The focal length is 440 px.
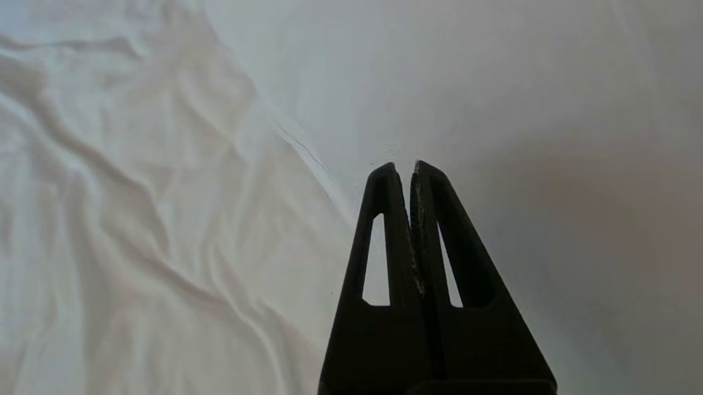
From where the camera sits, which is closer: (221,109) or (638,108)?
(638,108)

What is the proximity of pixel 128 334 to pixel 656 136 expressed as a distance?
1.412 feet

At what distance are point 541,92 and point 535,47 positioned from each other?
0.036m

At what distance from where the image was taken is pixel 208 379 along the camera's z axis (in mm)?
346

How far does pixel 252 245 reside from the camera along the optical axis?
35.5 centimetres

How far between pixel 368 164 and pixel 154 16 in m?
0.269

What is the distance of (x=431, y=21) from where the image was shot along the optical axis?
34.1cm

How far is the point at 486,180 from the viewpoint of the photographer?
0.309 m

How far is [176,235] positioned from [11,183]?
0.200m

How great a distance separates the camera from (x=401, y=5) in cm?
35.1

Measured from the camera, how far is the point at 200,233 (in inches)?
14.59

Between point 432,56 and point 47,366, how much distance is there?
419 mm

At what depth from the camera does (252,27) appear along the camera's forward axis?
0.390 metres

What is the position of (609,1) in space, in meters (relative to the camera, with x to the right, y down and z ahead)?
(0.190, -0.145, 0.306)

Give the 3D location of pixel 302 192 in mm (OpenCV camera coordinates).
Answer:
(-38, -4, 350)

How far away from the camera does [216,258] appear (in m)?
0.362

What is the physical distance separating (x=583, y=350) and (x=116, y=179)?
40.3 centimetres

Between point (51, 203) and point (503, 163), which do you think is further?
point (51, 203)

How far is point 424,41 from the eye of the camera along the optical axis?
1.115ft

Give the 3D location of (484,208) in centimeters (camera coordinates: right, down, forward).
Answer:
(9.5, 0.8, 30.7)

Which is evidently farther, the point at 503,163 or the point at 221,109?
the point at 221,109
